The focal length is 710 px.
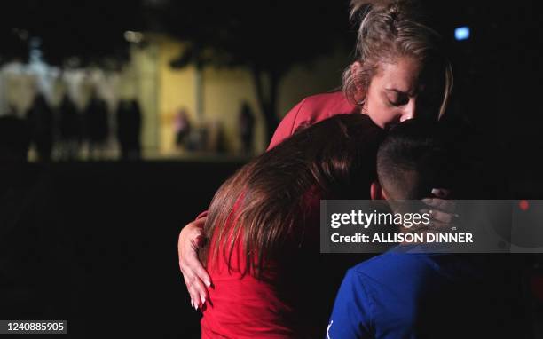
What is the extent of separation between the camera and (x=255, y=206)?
186 centimetres

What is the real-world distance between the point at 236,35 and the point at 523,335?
56.9 feet

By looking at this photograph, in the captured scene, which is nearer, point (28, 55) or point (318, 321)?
point (318, 321)

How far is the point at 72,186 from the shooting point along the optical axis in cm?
1358

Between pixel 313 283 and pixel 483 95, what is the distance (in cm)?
397

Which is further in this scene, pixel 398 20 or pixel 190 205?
pixel 190 205

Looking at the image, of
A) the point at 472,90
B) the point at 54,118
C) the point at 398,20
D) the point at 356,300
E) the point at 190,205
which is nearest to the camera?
the point at 356,300

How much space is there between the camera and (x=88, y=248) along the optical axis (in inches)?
333

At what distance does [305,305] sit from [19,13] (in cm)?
1399

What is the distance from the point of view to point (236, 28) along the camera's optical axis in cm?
1834

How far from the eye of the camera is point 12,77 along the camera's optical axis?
2661 cm

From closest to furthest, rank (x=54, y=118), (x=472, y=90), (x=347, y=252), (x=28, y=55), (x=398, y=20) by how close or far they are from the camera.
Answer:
(x=347, y=252)
(x=398, y=20)
(x=472, y=90)
(x=28, y=55)
(x=54, y=118)

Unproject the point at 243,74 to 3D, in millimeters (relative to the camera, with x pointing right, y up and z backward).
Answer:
(-1172, 3998, -29625)

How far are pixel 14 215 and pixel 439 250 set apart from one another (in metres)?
2.60

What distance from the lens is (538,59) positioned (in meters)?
8.30

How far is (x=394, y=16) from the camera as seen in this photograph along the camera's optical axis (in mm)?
2533

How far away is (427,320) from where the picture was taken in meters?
1.63

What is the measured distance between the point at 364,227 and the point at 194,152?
28.5 meters

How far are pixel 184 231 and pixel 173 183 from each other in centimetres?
1241

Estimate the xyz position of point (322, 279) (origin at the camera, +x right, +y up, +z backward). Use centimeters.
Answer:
(14, -30, -194)

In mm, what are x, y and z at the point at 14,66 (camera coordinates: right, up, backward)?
(-9246, 3721, -25438)

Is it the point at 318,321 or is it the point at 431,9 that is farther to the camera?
the point at 431,9

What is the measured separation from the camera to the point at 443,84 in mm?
2412
